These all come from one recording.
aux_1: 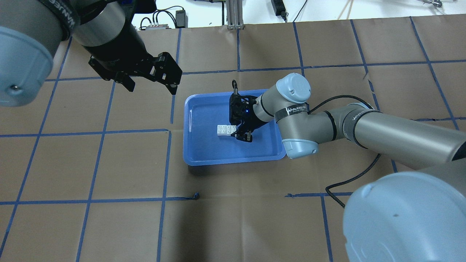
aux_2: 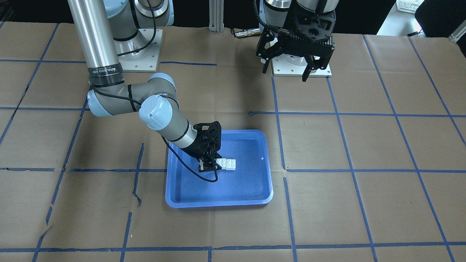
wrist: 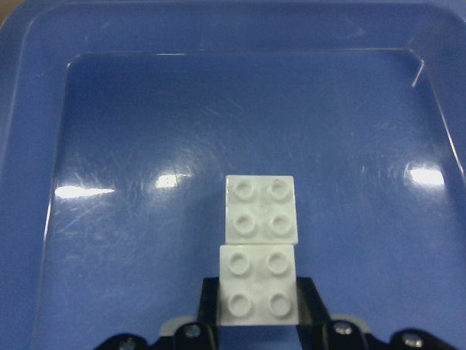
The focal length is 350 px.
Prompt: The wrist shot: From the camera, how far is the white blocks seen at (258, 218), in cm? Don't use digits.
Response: sixteen centimetres

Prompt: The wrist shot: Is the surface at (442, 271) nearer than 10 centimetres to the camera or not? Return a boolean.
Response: false

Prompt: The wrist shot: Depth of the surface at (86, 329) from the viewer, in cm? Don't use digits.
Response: sixteen centimetres

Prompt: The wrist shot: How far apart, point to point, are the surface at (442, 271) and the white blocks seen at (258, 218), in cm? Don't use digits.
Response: ten centimetres

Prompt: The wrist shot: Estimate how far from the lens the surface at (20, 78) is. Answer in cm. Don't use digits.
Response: seventeen centimetres

